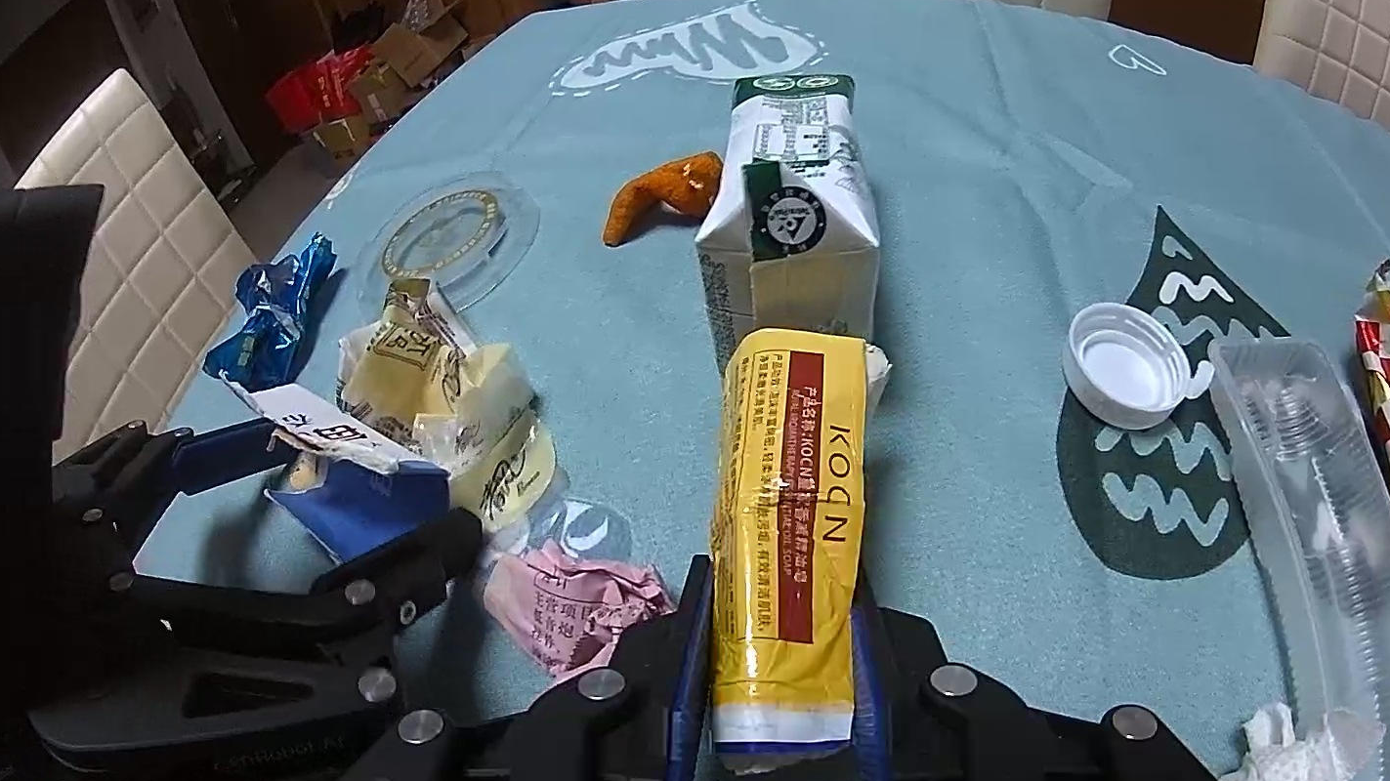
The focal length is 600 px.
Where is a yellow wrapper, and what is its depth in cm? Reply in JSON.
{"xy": [794, 395], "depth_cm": 11.4}
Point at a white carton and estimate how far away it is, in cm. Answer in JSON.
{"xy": [788, 232], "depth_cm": 11.6}
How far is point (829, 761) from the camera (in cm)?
11.2
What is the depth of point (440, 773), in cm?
5.4
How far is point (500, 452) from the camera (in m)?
0.154
